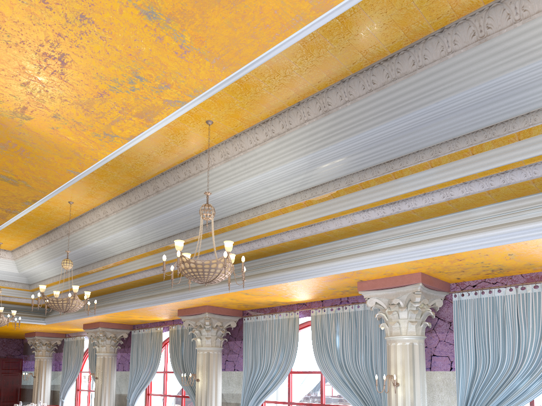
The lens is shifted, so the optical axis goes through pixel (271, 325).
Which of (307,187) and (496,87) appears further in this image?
(307,187)

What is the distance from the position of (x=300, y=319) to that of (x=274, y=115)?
15.0ft

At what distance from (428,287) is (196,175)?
12.6 ft

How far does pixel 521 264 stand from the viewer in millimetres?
5942

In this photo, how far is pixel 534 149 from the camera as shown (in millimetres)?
4370

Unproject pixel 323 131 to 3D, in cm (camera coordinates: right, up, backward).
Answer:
(61, 225, -527)

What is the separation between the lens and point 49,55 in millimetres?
2090

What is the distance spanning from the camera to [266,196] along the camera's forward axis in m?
6.52

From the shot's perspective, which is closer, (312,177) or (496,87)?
(496,87)

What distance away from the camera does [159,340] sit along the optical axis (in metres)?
12.5

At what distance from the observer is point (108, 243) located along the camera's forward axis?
929 cm

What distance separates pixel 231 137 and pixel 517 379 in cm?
516

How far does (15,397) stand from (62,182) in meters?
18.9

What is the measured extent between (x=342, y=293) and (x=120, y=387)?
8564 mm

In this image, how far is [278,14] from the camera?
1843mm

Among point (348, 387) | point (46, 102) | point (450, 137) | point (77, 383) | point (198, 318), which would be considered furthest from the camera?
point (77, 383)

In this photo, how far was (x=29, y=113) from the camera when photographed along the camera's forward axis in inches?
101

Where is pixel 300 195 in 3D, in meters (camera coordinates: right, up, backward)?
(0.40, 1.75, -6.15)

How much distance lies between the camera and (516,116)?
14.3 ft

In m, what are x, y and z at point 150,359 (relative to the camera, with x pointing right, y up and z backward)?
(-3.37, -0.98, -12.70)

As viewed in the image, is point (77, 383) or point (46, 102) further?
point (77, 383)

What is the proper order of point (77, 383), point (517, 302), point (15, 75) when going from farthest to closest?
point (77, 383)
point (517, 302)
point (15, 75)

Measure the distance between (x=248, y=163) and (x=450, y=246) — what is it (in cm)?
282
